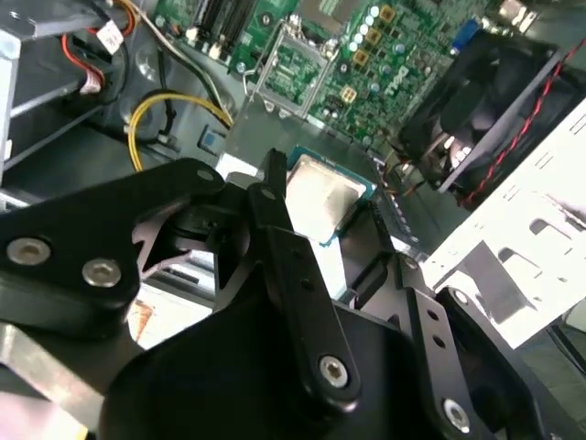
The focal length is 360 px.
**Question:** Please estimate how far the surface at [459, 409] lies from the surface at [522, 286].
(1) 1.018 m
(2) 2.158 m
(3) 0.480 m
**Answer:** 3

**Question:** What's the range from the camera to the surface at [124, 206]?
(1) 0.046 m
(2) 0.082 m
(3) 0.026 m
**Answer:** 2

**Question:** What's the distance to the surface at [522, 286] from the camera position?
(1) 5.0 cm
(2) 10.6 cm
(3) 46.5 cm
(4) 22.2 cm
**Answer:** 3

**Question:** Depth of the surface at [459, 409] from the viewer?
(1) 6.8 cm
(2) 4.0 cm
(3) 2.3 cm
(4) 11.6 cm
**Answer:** 1

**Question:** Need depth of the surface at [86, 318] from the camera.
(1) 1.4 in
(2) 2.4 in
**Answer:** 2

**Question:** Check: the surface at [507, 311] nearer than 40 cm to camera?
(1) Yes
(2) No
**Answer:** 1

